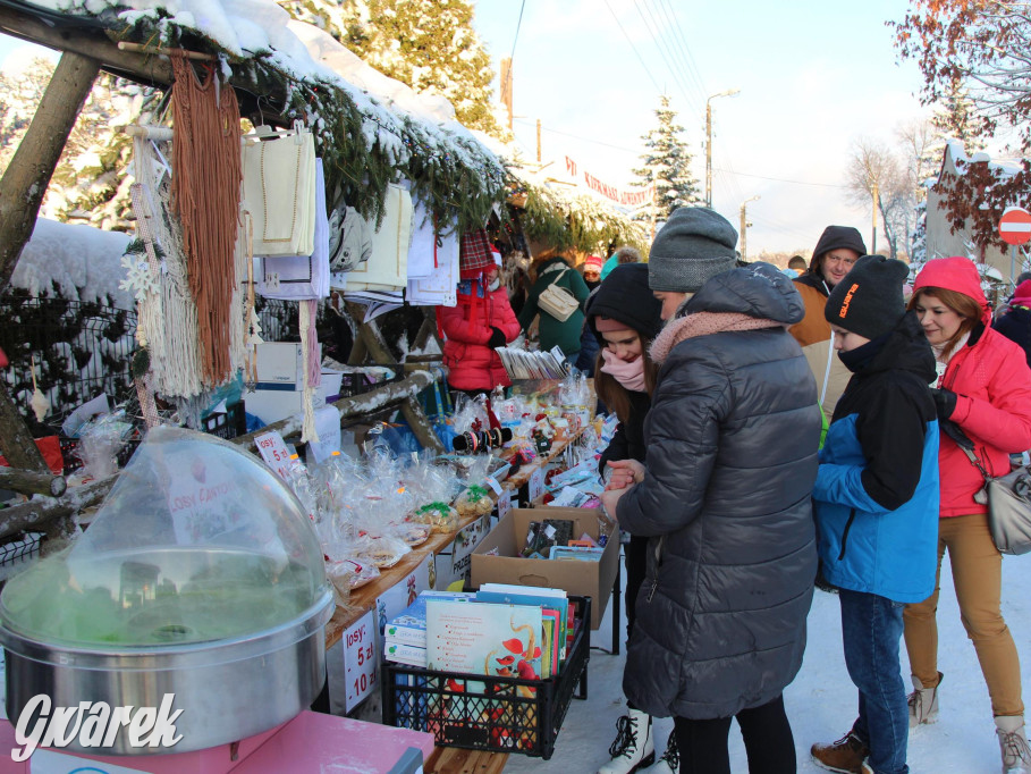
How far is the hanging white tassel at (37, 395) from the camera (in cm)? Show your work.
Edge pixels: (32, 357), (43, 421)
True size: about 31.7 cm
Size in the image = sqrt((43 - 32)^2 + (421 - 357)^2) = 65 px
Focal length: about 710 px
Distance from the camera = focal length * true size / size in the image = 710 * 31.7 / 65 = 346.3 cm
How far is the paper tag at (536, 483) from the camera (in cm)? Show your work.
Edge pixels: (537, 468), (536, 499)
True size: about 20.1 cm
Size in the image = sqrt((537 - 536)^2 + (499 - 468)^2) = 31 px
Distance from the camera = focal length * true size / size in the image = 710 * 20.1 / 31 = 460.4 cm
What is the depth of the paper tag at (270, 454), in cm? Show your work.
Edge pixels: (260, 434), (286, 478)
True size: about 21.9 cm
Size in the image = sqrt((286 - 260)^2 + (478 - 434)^2) = 51 px
Distance from the camera = focal length * true size / size in the image = 710 * 21.9 / 51 = 304.9 cm
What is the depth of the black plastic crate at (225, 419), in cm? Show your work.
Edge pixels: (201, 421), (246, 421)
True size: about 21.8 cm
Size in the image = 246 - 201 = 45 px
Distance from the camera = focal length * true size / size in the image = 710 * 21.8 / 45 = 344.0 cm
